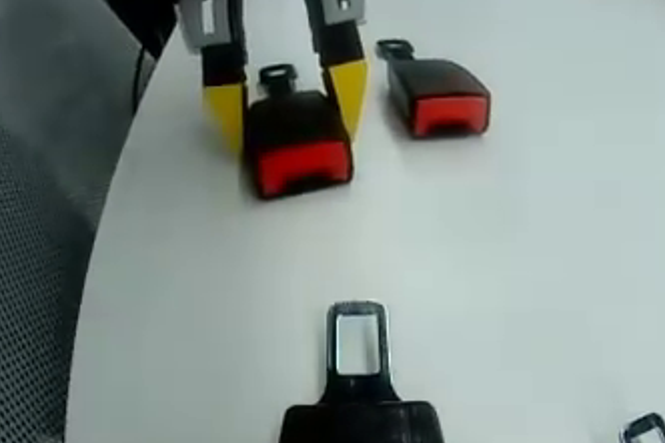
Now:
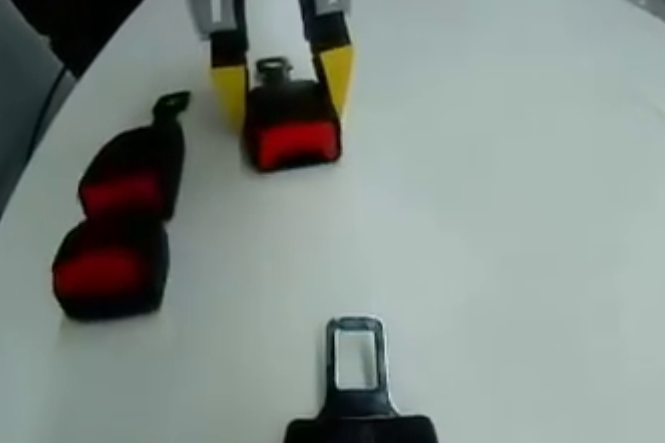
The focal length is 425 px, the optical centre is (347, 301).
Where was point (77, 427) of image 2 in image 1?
[286, 392]
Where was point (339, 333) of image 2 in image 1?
moved
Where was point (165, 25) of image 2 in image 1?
hidden
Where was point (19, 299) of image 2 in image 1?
[162, 263]
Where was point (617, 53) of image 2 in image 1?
out of view
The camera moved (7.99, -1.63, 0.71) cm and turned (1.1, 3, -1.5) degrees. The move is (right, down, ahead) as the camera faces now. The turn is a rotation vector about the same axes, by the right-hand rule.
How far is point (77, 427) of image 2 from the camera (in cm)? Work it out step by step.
Match in image 1: (286, 392)
Lens distortion: too large to triangulate
Estimated depth ≈ 14.4 cm
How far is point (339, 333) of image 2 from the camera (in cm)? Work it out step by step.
Match in image 1: it moved, so can't triangulate
Estimated depth ≈ 16.8 cm
